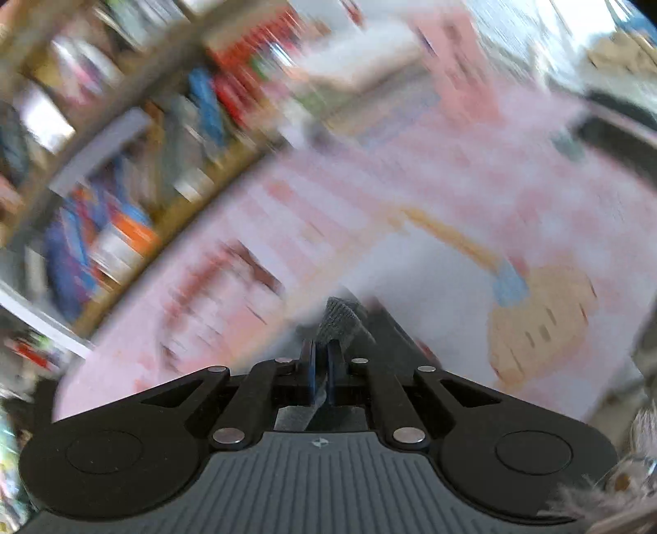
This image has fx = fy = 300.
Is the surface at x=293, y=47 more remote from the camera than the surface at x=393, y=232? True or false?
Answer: True
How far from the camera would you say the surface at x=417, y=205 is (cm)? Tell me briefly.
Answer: 30.9 cm or so.
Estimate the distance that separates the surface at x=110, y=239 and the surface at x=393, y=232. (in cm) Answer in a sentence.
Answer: I'd say 53.6 cm.
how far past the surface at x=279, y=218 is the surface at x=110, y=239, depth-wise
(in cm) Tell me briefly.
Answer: 8.0 cm.
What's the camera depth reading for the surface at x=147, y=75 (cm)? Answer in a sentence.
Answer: The surface at x=147, y=75 sits about 45.0 cm away.
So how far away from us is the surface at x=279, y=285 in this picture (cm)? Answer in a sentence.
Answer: I'd say 34.9 cm.
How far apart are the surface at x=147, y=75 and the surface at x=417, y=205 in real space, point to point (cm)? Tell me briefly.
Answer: ~57.1 cm
